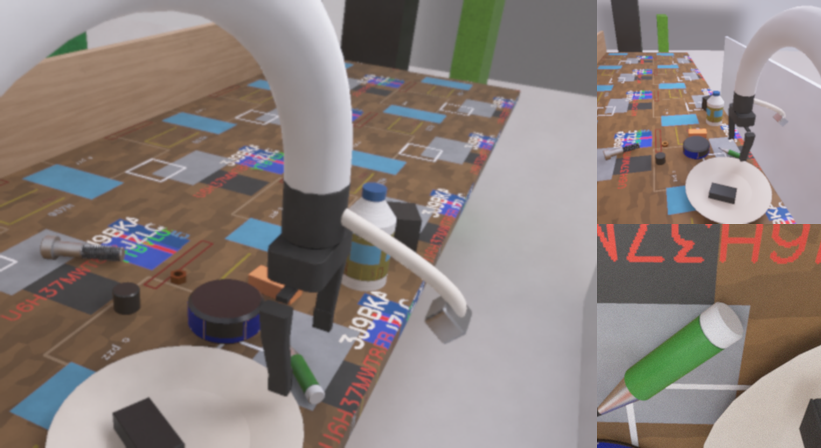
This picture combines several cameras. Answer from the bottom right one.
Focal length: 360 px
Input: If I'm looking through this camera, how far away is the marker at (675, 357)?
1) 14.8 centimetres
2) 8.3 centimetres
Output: 1) 14.8 centimetres
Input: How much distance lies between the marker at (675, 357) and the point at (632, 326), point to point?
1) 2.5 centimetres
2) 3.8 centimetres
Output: 1) 2.5 centimetres
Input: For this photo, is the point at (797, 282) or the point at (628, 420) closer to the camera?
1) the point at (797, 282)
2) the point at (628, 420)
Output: 1) the point at (797, 282)
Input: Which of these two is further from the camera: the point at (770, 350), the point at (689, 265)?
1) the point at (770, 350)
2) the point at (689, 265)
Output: 1) the point at (770, 350)
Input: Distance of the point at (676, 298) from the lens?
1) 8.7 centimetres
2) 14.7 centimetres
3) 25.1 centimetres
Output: 2) 14.7 centimetres
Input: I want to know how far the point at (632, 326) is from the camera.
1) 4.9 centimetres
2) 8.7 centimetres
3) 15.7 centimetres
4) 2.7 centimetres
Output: 3) 15.7 centimetres
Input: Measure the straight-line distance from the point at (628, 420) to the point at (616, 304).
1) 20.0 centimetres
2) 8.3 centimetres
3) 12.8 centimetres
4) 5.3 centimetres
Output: 2) 8.3 centimetres
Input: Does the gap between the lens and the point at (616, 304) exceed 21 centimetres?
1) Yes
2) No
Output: 2) No
